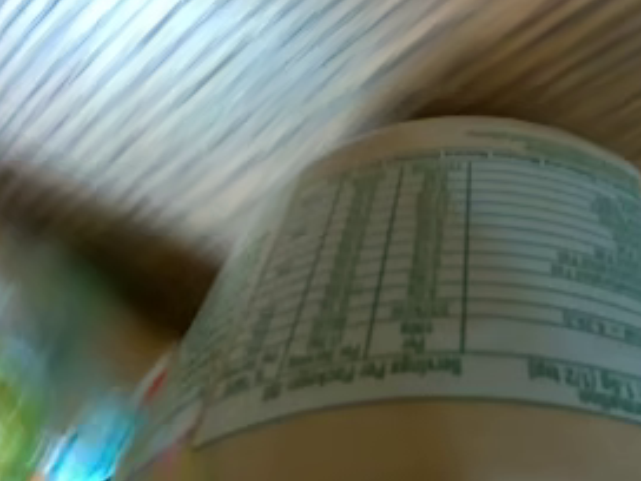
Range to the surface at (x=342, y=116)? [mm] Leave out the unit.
110
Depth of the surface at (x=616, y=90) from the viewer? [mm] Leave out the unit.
94
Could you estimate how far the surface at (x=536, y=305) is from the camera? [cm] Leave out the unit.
6.5
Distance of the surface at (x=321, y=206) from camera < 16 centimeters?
Yes.
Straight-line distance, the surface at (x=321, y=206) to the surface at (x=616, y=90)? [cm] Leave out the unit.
4.2
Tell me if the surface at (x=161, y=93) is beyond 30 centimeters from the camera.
No.
